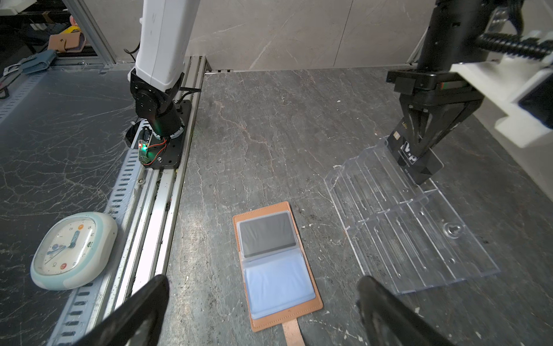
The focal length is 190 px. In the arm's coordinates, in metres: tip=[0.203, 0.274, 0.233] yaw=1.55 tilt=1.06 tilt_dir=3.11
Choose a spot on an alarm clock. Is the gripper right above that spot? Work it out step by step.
Alarm clock: at (72, 255)
Spot straight below the gripper: (258, 303)
Offset right in the picture ≈ -0.273 m
Offset up in the picture ≈ 0.056 m
Picture right, in the arm's axes = (cos(yaw), sin(yaw)) = (cos(1.55), sin(1.55)) = (0.021, 1.000)
Picture up, in the arm's axes = (-sin(yaw), cos(yaw)) = (-1.000, 0.021)
Move = offset right × picture right + offset up × picture up = -0.273 × (0.021, 1.000) + 0.056 × (-1.000, 0.021) = (-0.062, -0.272) m
Target = tip + move = (0.203, 0.274) + (-0.062, -0.272) = (0.141, 0.002) m
Distance to move = √((-0.062)² + (-0.272)²) = 0.279 m
Lined up (within 0.02 m)? 0.279 ≥ 0.02, so no
